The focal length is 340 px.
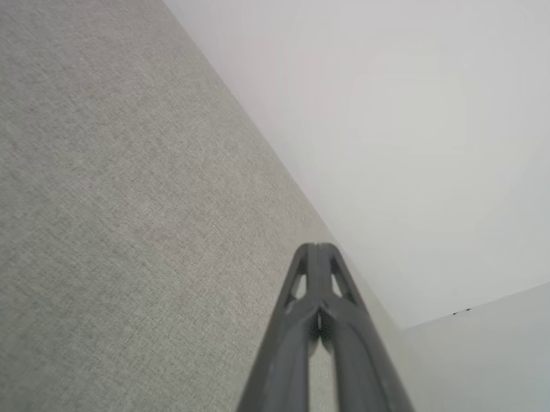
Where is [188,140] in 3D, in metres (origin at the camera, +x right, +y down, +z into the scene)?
(-0.073, -0.057, 0.303)

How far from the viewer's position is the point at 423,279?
0.78m

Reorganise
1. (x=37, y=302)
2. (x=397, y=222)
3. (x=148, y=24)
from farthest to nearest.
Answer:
(x=397, y=222)
(x=148, y=24)
(x=37, y=302)

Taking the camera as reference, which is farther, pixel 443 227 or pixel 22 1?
pixel 443 227

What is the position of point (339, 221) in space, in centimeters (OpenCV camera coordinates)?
(14.1, 3.3, 73.2)

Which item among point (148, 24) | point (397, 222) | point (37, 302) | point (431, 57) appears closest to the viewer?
point (37, 302)

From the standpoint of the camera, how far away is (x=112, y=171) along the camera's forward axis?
22.3 centimetres

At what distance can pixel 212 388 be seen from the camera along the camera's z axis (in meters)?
0.21

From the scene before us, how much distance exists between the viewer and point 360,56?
0.54 meters

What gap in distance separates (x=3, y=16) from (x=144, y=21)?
0.15m

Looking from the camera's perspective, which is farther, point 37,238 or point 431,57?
point 431,57

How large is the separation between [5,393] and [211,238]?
0.474 feet

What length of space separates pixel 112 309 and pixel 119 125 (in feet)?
0.41

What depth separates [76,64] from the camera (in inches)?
9.51

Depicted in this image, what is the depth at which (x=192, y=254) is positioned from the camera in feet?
0.80

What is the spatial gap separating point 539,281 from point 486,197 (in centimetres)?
28.9

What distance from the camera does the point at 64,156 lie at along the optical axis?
202 mm

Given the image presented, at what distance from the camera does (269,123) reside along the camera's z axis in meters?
0.64

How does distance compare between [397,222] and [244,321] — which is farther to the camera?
[397,222]

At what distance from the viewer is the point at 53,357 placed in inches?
6.24

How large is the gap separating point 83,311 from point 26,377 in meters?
0.03

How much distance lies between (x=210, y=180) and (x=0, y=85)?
5.76 inches

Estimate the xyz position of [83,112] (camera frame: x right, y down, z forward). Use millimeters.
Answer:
(-119, -59, 227)
